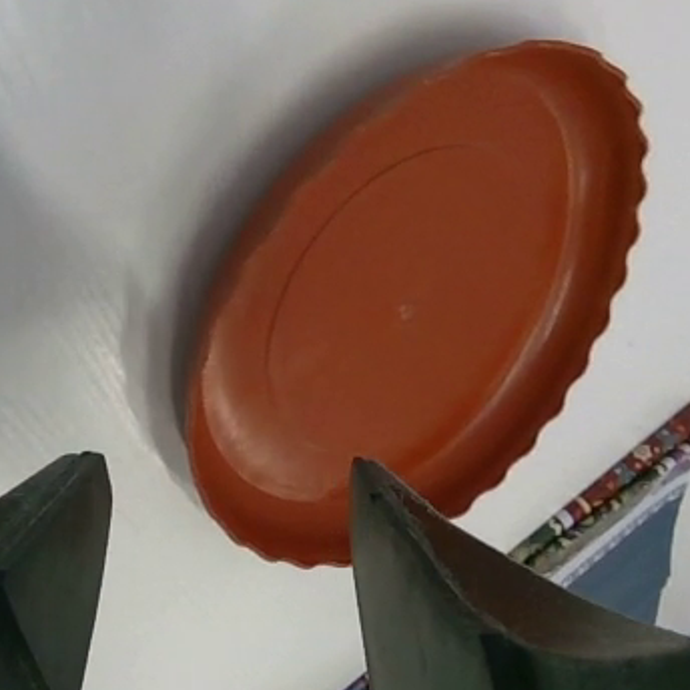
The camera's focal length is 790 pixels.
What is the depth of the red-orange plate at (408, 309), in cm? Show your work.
Physical size ≈ 17.0 cm
Opposite edges: (262, 555), (562, 45)
Apparent size = √((562 - 262)² + (555 - 45)²) = 592 px
Depth = focal length × physical size / apparent size = 790 × 17.0 / 592 = 22.7 cm
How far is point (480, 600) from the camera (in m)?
0.079
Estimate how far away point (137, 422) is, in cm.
21.4
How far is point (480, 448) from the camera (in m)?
0.299
